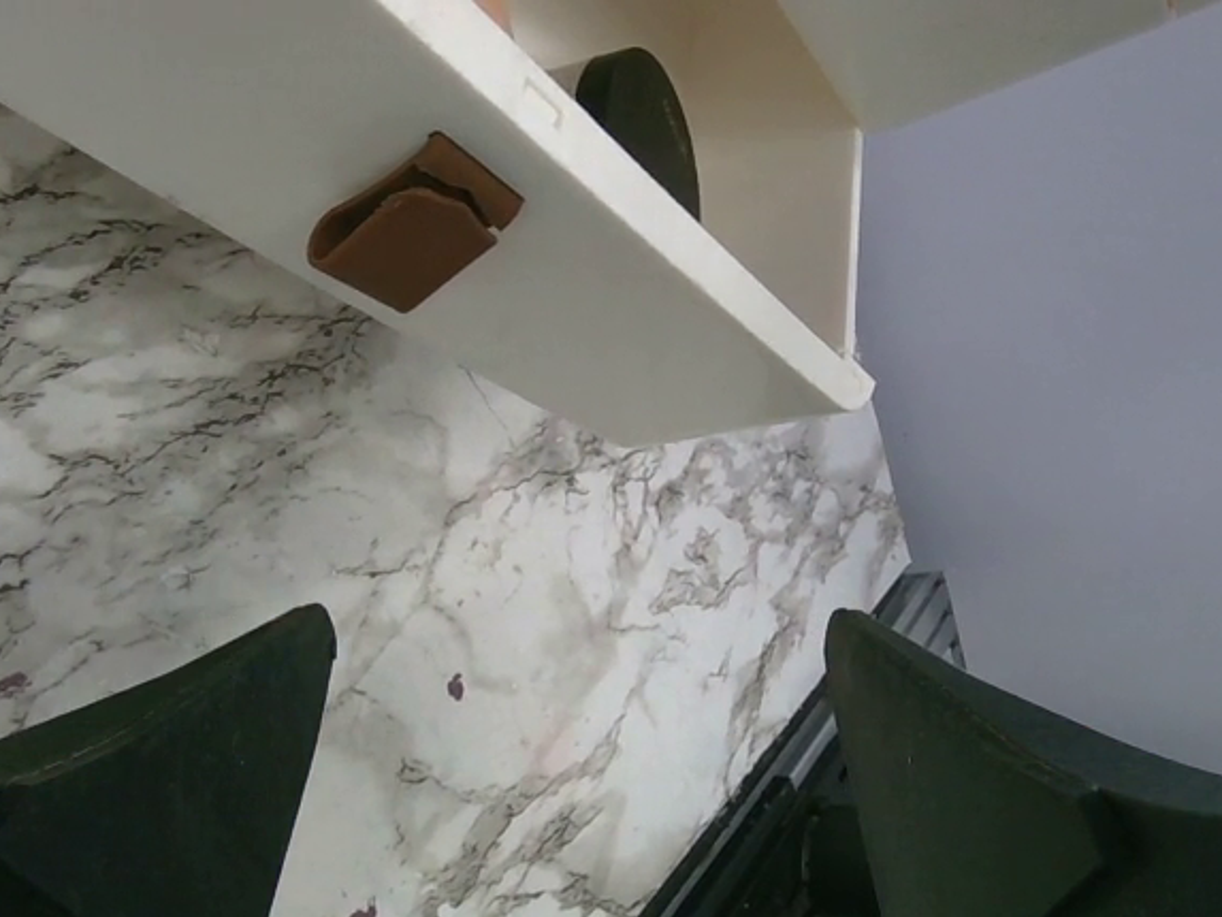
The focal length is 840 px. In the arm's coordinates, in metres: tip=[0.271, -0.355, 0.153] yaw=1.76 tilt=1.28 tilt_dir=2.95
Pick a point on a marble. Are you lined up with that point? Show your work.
Marble: pixel (184, 448)
Going straight down, the gripper lands at: (208, 658)
Error right in the image ≈ -0.013 m
Error up in the image ≈ 0.058 m
Image right, in the arm's axes = (cos(yaw), sin(yaw)) = (cos(1.76), sin(1.76)) = (-0.188, 0.982)
Image up, in the arm's axes = (-sin(yaw), cos(yaw)) = (-0.982, -0.188)
Move = error right × image right + error up × image up = -0.013 × (-0.188, 0.982) + 0.058 × (-0.982, -0.188) = (-0.055, -0.024) m
Goal = tip + move = (0.271, -0.355) + (-0.055, -0.024) = (0.216, -0.379) m
Length of the move = √((-0.055)² + (-0.024)²) = 0.060 m
Lined up (within 0.02 m)? 0.060 ≥ 0.02, so no
